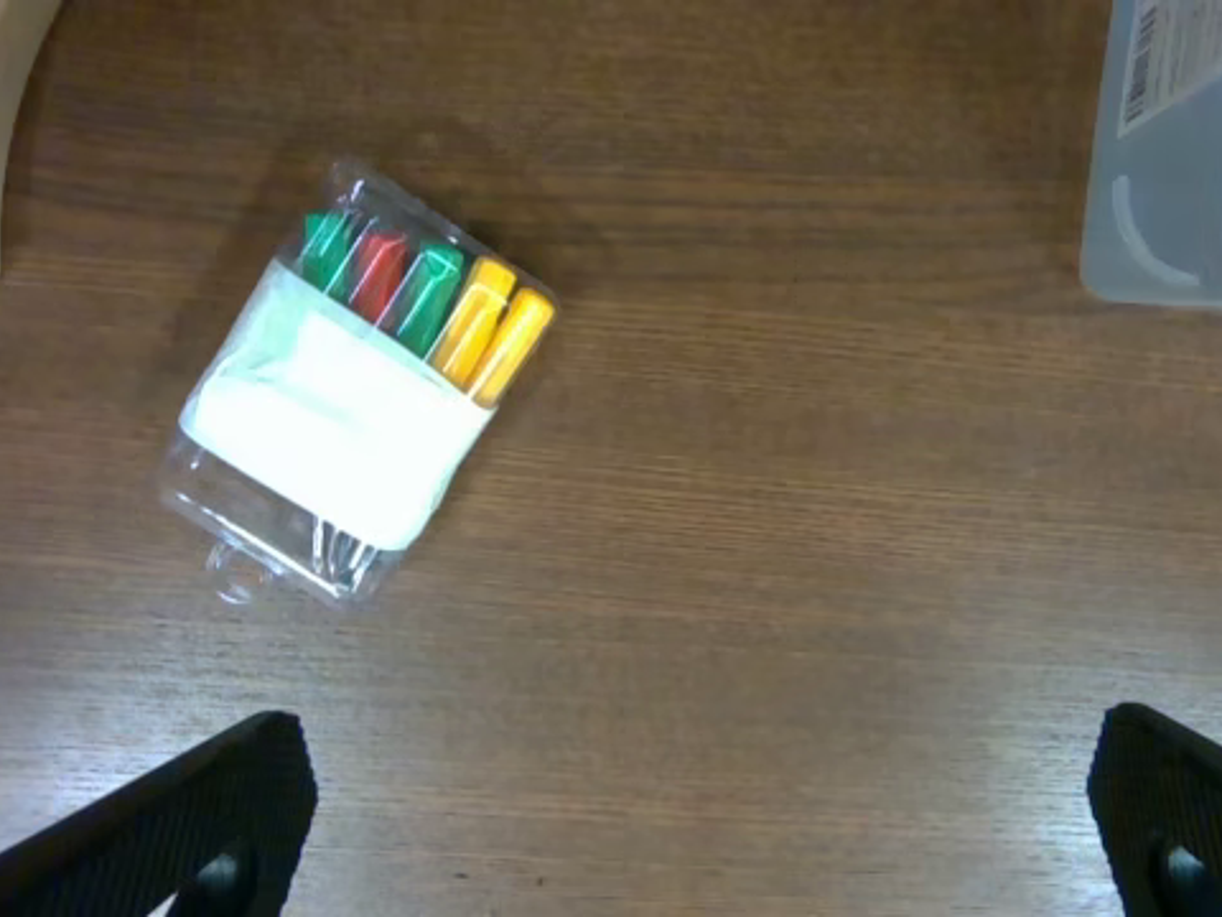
A gripper closing on the container at [385, 334] needs an opening of about 7 centimetres.
The label at [1177, 59] appears at a camera distance of 20 centimetres.
The estimated depth of the container at [385, 334] from the camera is 22 centimetres.
